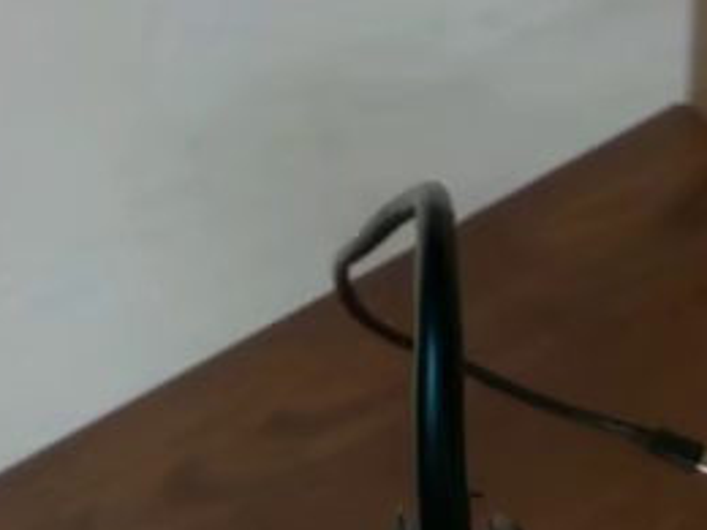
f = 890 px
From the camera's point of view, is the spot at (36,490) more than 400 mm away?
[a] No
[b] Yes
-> [b]
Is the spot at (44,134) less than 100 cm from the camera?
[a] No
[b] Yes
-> [b]
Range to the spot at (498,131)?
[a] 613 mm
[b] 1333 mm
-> [a]
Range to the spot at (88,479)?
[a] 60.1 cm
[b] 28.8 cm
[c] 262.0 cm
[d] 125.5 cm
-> [a]
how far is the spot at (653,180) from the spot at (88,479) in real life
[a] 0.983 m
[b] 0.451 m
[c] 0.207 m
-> [b]
